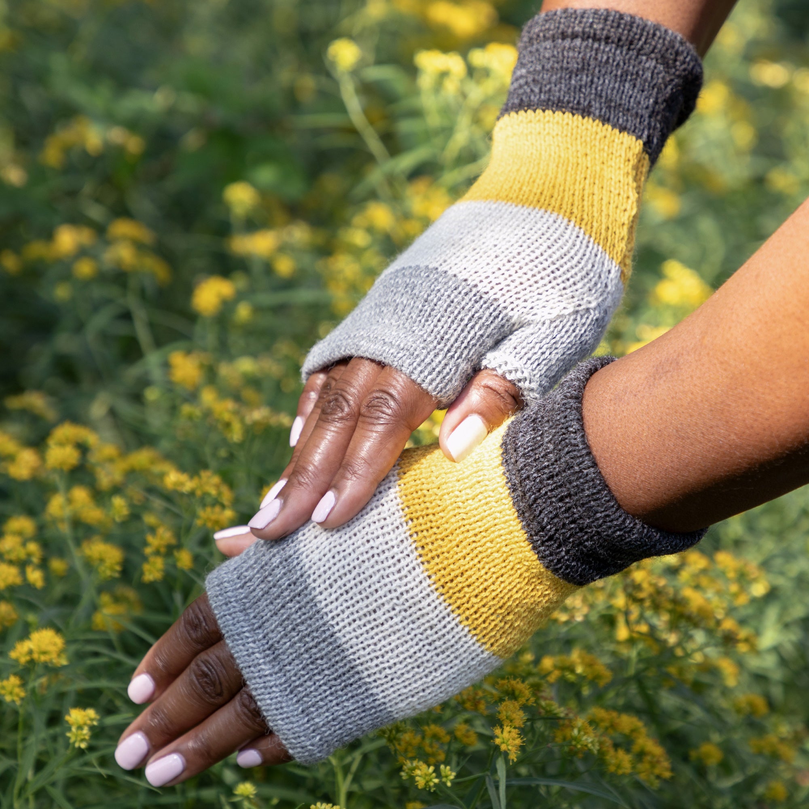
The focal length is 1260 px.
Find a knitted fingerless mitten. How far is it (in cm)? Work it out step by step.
Position in the image: (424, 576)
Endpoints: (246, 681), (598, 475)
Span in the image = √((598 - 246)² + (681 - 475)²) = 408 px
Physical span ≈ 17.5 cm
Depth = focal length · physical span / span in the image = 1260 · 17.5 / 408 = 54.0 cm
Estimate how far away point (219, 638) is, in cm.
56.2
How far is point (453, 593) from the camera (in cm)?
53.6
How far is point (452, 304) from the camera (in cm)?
57.8
